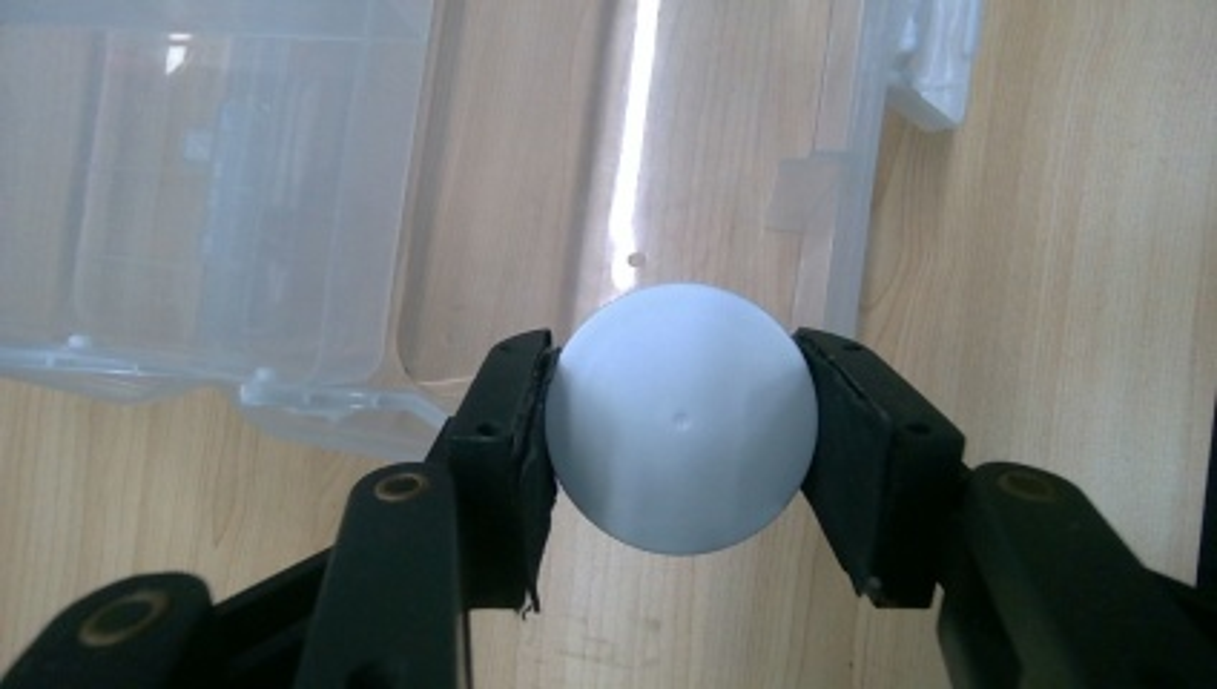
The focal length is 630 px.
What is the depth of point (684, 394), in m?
0.087
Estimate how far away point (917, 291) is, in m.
0.249
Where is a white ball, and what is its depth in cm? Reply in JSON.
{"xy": [681, 391], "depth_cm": 8.7}
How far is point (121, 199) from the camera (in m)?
0.321
